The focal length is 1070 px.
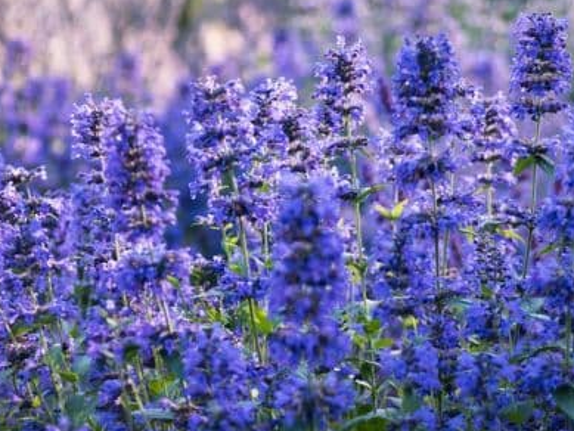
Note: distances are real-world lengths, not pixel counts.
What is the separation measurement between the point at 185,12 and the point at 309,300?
11749mm

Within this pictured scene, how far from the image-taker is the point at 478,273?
380 centimetres

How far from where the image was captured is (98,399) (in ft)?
12.2

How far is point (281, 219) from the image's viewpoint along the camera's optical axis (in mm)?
3170

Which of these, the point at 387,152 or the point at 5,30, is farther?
the point at 5,30

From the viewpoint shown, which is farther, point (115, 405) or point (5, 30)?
point (5, 30)

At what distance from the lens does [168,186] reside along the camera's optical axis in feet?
26.9

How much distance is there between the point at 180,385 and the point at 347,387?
32.6 inches

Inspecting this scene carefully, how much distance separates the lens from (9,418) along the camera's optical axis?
401 centimetres

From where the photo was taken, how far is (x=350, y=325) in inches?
150

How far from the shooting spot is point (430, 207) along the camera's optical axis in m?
3.78

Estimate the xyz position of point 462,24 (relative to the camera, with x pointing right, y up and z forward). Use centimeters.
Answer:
(196, 213, 1183)

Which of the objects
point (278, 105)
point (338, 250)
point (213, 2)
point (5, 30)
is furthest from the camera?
point (213, 2)

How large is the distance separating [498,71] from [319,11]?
3.48 metres

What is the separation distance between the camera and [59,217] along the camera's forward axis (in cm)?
404

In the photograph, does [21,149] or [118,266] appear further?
[21,149]

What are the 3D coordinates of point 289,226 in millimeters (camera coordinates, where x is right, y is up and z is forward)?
(9, -32, 3141)

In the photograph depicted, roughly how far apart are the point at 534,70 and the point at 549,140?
280 mm

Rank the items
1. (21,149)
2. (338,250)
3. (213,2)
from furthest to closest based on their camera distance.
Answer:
(213,2), (21,149), (338,250)

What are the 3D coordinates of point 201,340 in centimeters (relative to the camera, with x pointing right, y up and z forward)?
(-26, -39, 333)

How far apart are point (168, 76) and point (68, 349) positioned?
678 cm

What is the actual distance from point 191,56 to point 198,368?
23.1 ft

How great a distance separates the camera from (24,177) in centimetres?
411
